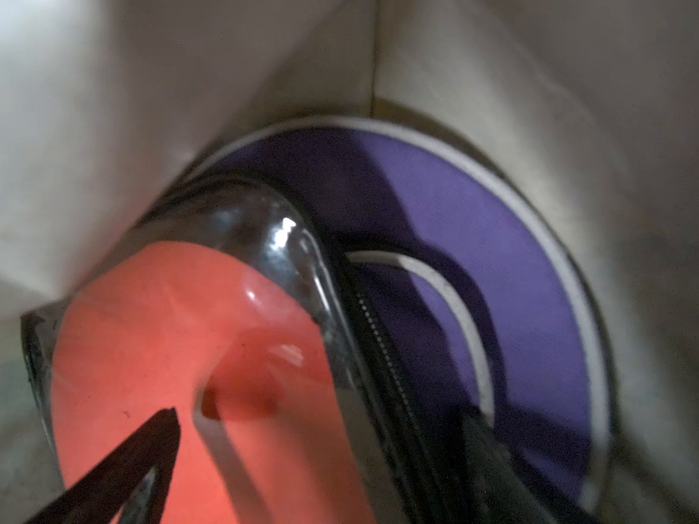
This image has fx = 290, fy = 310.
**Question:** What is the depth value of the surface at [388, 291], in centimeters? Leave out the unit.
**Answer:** 10.0

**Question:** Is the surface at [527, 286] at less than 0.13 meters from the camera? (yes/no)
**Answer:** yes

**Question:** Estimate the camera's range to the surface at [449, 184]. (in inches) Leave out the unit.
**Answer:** 3.7

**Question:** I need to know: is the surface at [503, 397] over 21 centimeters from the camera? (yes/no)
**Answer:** no

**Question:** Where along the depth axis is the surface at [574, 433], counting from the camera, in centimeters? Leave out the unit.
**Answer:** 9.3

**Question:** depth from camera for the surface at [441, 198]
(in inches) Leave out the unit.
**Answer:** 3.7

